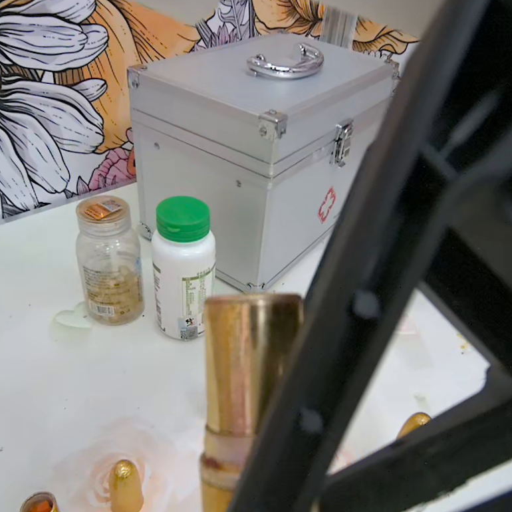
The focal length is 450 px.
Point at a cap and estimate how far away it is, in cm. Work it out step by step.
Pixel: (181, 211)
Opposite edges: (156, 219), (210, 219)
Apparent span = 210 - 156 = 54 px
Actual span ~ 3.9 cm
Depth = focal length * actual span / apparent span = 450 * 3.9 / 54 = 32.5 cm
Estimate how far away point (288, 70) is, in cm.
40.9
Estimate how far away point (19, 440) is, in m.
0.31
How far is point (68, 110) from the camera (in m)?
0.52
